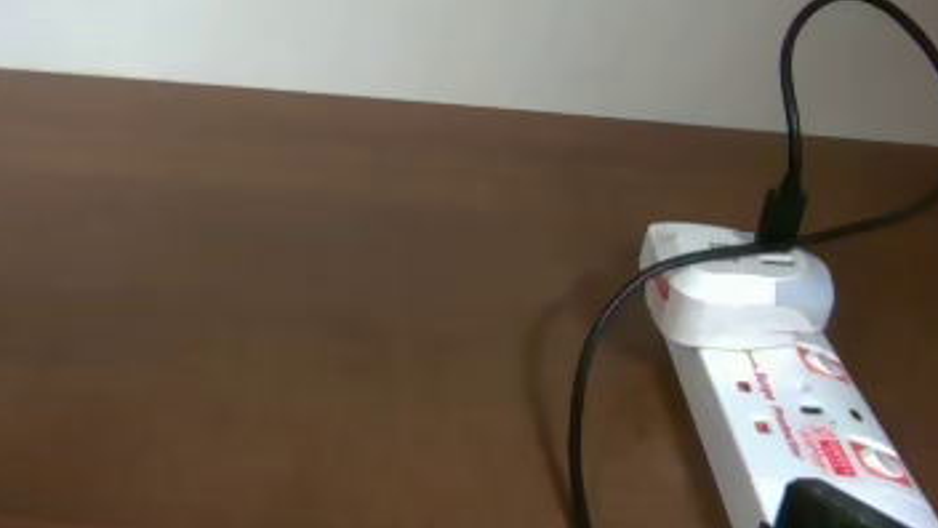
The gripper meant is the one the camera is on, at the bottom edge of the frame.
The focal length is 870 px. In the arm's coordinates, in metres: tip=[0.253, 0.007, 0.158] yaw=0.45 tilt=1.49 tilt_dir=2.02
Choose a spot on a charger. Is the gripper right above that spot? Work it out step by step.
Charger: pixel (576, 454)
Spot straight below the gripper: below the image
Error right in the image ≈ 0.089 m
Error up in the image ≈ 0.177 m
Image right, in the arm's axes = (cos(yaw), sin(yaw)) = (cos(0.45), sin(0.45)) = (0.900, 0.435)
Image up, in the arm's axes = (-sin(yaw), cos(yaw)) = (-0.435, 0.900)
Move = error right × image right + error up × image up = 0.089 × (0.900, 0.435) + 0.177 × (-0.435, 0.900) = (0.003, 0.198) m
New position = tip + move = (0.253, 0.007) + (0.003, 0.198) = (0.256, 0.205) m
Length of the move = √(0.003² + 0.198²) = 0.198 m
Lined up (within 0.02 m)? 0.198 ≥ 0.02, so no
